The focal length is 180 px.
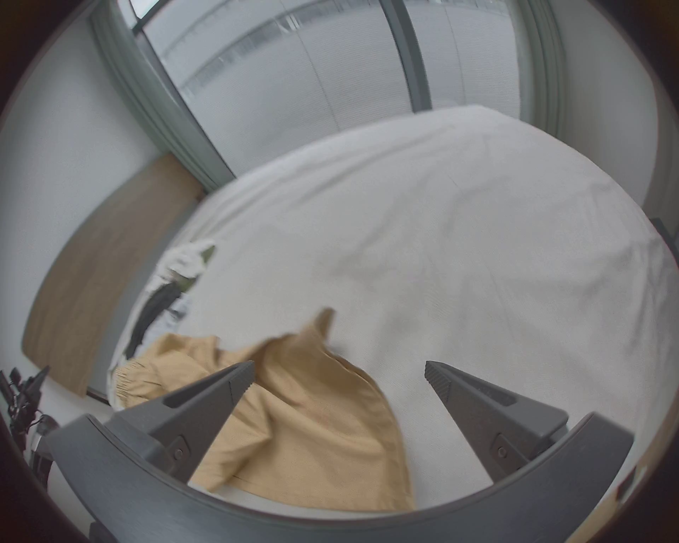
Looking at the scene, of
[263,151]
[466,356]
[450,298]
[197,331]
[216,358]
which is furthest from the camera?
[263,151]

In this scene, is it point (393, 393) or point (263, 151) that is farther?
point (263, 151)

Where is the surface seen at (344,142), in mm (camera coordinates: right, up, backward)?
(27, 574, -703)

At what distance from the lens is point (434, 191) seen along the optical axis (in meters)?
0.313

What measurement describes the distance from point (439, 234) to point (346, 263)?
149mm

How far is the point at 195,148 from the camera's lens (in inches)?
34.36

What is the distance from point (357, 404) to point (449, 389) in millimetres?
127

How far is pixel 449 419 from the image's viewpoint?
124 millimetres

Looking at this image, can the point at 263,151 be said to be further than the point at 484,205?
Yes

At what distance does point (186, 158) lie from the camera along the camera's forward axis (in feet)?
2.971

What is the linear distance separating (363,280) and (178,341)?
0.353m

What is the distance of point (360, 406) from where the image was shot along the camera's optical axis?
0.521ft

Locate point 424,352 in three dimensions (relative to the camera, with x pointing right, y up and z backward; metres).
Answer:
(0.088, -0.082, -0.170)

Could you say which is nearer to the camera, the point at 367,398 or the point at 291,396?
the point at 367,398

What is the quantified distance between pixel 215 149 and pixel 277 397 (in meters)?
1.542

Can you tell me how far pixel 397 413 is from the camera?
0.145m

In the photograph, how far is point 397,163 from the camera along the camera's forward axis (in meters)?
0.429

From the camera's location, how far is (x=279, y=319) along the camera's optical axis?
27.2 centimetres

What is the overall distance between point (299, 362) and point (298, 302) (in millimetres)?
100

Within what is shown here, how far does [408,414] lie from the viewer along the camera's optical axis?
0.141 meters

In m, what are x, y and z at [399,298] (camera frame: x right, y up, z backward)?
(0.074, -0.031, -0.218)

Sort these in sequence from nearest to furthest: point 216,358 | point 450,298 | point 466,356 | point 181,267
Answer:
point 466,356, point 450,298, point 216,358, point 181,267

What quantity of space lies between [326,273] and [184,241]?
0.856m
